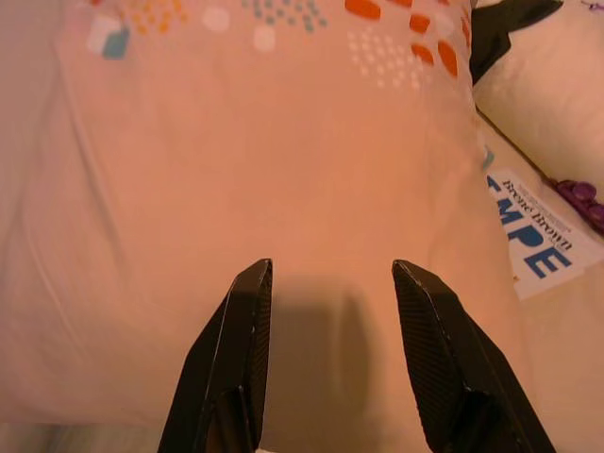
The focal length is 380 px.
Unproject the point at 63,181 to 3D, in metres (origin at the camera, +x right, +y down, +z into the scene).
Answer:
(-0.146, -0.024, 0.236)

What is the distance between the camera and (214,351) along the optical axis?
0.076m

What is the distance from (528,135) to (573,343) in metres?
0.241

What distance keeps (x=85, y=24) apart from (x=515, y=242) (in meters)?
0.437

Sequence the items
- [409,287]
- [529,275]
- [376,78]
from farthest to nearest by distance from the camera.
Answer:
[529,275] > [376,78] > [409,287]

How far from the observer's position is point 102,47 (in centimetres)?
26.3

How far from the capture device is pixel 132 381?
225 mm

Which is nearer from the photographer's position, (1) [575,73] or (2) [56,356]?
(2) [56,356]

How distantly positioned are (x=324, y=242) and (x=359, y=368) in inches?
2.78

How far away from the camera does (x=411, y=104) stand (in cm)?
27.0

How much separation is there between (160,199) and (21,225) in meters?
0.097

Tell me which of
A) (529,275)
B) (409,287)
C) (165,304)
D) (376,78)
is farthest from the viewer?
(529,275)

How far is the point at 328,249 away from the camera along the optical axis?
0.711 ft

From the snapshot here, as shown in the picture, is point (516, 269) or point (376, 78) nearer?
point (376, 78)

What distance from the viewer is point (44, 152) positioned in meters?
0.247

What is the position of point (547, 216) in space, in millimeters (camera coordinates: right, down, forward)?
(277, -4, 428)

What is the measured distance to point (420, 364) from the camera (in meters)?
0.090

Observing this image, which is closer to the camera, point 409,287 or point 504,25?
point 409,287

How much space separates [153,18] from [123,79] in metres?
0.063

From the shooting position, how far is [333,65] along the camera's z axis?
269mm

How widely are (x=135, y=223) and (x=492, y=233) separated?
225mm

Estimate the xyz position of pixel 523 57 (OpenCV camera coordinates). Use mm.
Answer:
(259, -190, 445)

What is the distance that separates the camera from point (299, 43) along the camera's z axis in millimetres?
273
